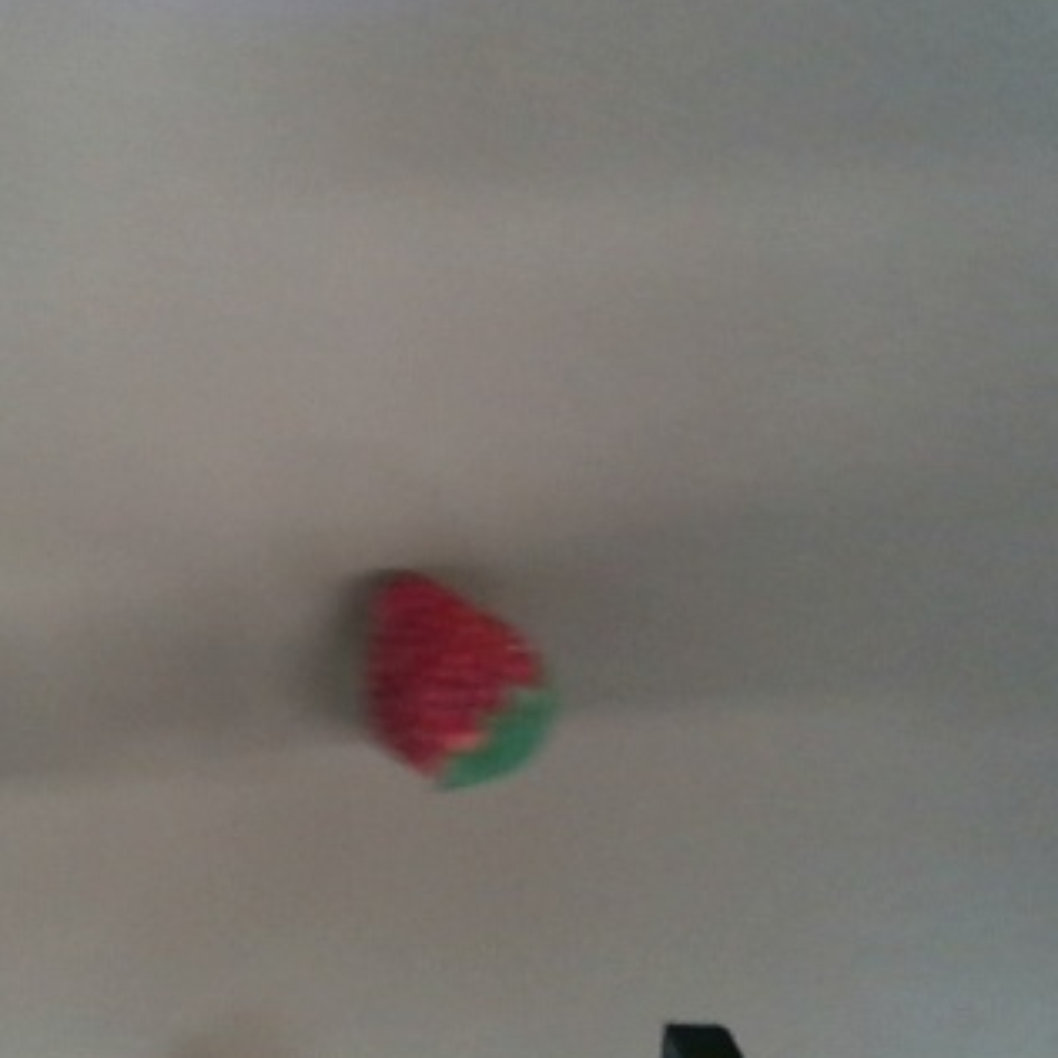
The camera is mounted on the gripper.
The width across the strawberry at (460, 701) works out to 0.037 m.
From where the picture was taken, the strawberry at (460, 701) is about 0.229 m away.
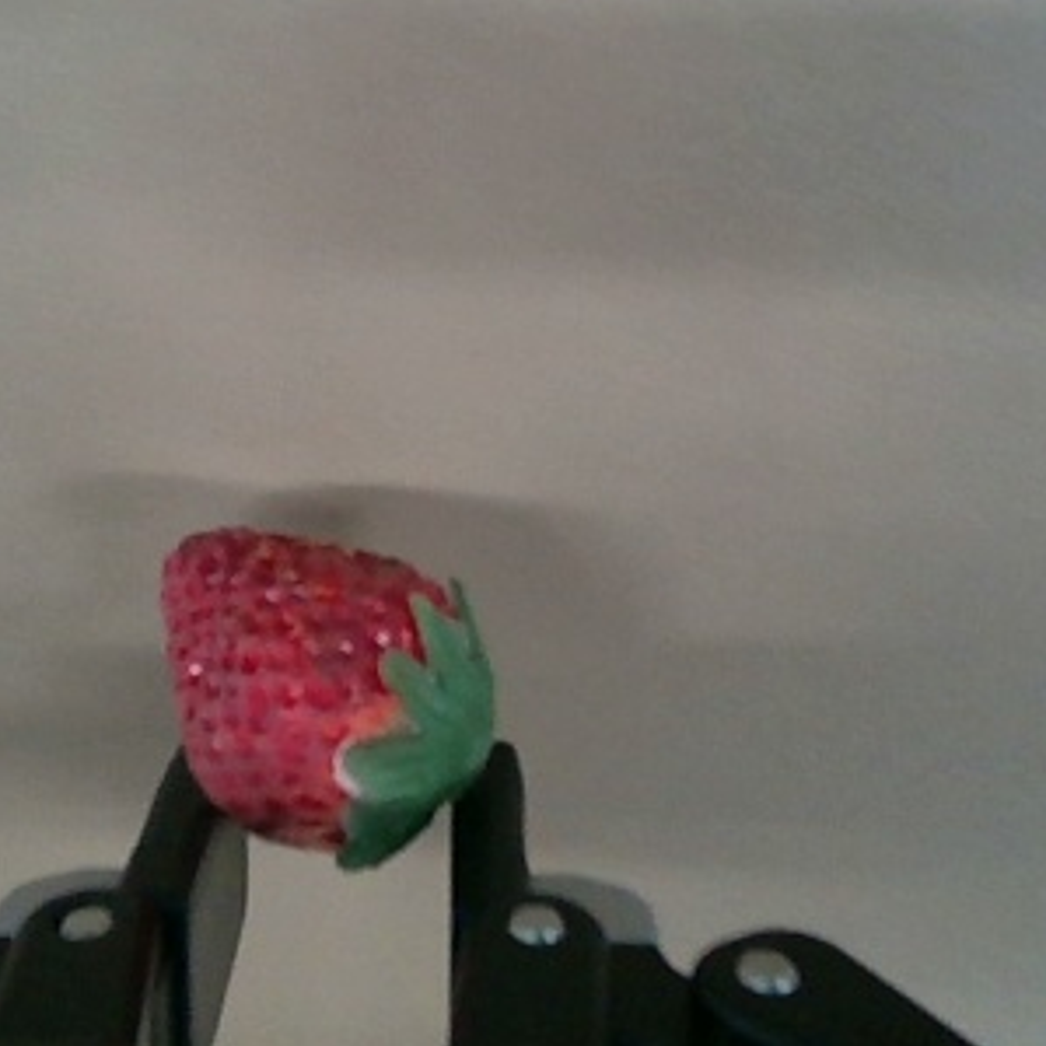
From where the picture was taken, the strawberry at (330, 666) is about 0.140 m away.
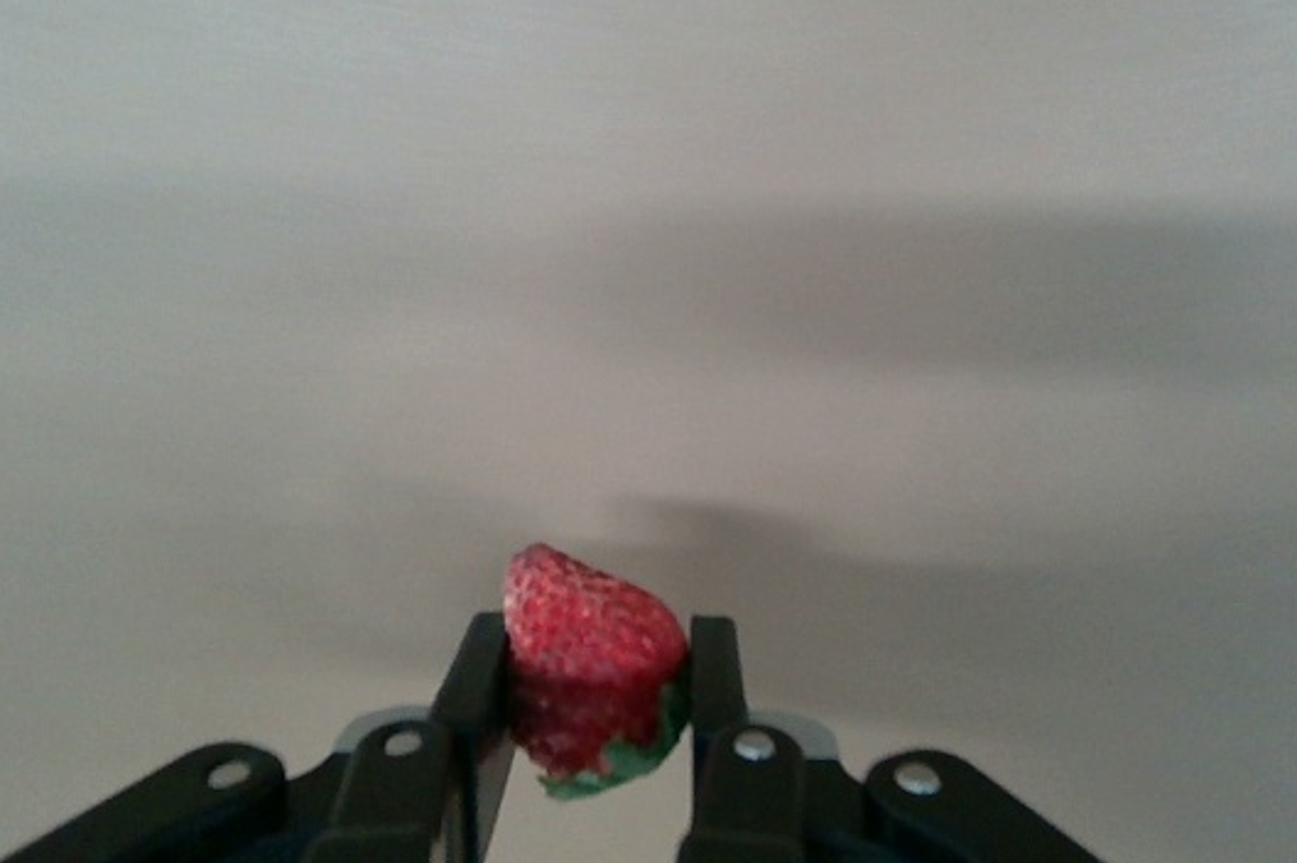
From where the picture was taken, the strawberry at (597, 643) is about 0.140 m away.
